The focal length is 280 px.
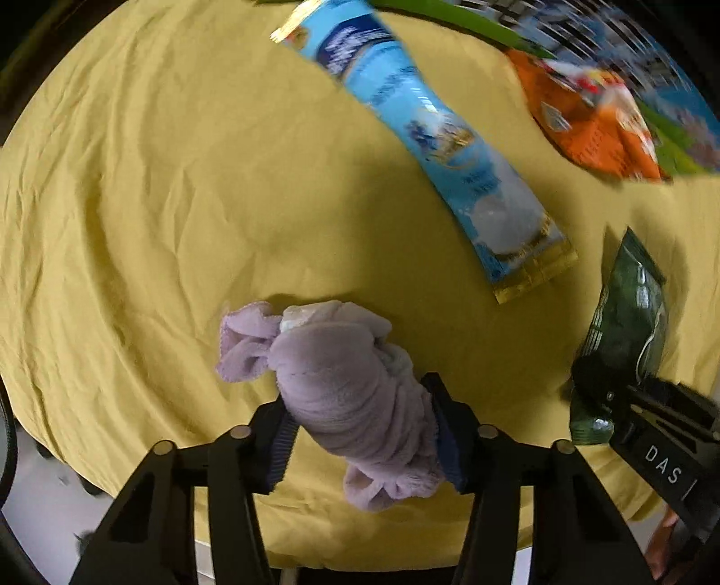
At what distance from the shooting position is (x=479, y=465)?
61 millimetres

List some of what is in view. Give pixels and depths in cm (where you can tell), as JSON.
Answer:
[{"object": "light blue stick sachet", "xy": [450, 149], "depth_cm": 8.9}, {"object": "orange snack packet", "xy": [590, 121]}, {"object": "yellow cloth", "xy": [179, 179], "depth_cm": 9.7}]

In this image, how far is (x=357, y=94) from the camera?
0.290 ft

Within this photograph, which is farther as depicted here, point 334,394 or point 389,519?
point 389,519

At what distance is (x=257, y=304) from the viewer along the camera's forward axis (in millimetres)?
103

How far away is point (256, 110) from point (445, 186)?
0.279 feet

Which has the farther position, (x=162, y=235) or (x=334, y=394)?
(x=162, y=235)

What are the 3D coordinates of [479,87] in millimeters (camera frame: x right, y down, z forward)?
(53, -99, 88)

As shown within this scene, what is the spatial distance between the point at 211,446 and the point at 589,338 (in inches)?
6.49

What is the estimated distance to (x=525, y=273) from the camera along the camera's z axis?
0.323 feet

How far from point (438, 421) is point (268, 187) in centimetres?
10.6

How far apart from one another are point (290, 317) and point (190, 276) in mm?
55

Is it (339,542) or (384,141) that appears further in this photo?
(339,542)

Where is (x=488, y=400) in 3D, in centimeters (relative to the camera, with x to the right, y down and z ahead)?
(6.0, 4.5, 11.6)

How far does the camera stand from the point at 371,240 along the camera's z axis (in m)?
0.10

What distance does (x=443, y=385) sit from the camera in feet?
0.32

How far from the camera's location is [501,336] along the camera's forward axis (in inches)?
4.35

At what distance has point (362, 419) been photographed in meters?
0.08
